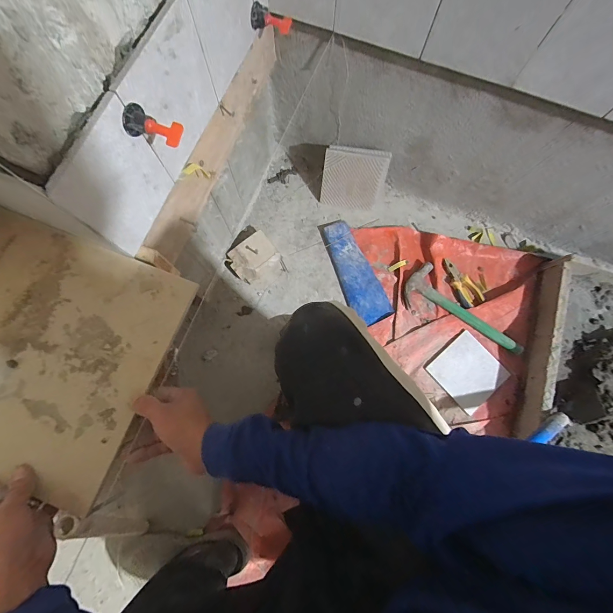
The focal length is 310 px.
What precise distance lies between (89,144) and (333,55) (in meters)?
0.483

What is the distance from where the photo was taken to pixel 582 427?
2.366ft

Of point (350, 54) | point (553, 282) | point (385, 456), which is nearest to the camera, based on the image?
point (385, 456)

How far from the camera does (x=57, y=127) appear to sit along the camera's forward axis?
29.5 cm

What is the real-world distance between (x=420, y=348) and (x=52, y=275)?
0.730 metres

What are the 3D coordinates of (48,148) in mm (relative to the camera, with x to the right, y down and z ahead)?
(-244, -149, 294)

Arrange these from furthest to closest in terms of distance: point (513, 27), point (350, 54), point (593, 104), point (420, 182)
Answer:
point (420, 182) > point (350, 54) > point (593, 104) > point (513, 27)

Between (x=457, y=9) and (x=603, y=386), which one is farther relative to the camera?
(x=603, y=386)

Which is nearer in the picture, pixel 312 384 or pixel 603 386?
pixel 312 384

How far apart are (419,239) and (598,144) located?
0.368 m

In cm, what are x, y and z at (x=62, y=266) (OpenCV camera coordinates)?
(-32.4, -5.3, 41.4)

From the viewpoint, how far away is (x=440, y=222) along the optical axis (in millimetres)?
862

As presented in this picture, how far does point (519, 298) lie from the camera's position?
0.773 metres

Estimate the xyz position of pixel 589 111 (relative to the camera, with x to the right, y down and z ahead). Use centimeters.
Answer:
(43.9, -30.3, 48.4)

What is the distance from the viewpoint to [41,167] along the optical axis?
293mm

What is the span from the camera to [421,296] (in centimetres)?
79.5

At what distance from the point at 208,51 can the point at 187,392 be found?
44.8 cm

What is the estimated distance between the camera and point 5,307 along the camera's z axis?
0.401 metres

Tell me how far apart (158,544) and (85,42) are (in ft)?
2.727

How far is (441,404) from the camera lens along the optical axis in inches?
29.54

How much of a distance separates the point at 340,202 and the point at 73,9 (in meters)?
0.640

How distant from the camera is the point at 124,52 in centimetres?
32.2
